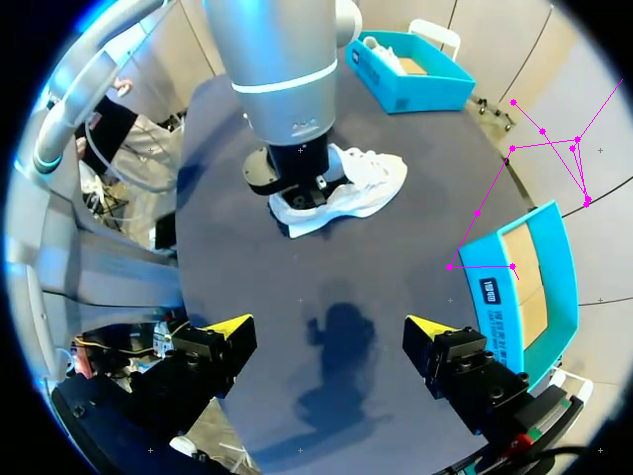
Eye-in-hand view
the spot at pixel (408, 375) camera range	35.1cm
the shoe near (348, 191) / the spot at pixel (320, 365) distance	33.7cm
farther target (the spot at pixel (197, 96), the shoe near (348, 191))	the spot at pixel (197, 96)
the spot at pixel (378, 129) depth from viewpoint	48.1cm
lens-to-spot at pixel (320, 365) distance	36.5cm
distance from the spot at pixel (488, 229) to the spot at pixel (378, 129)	38.3cm
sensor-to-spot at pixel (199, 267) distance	41.8cm
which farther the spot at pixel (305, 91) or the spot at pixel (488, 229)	the spot at pixel (488, 229)
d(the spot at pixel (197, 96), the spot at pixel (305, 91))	86.0cm
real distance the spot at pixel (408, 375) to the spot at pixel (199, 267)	52.6cm
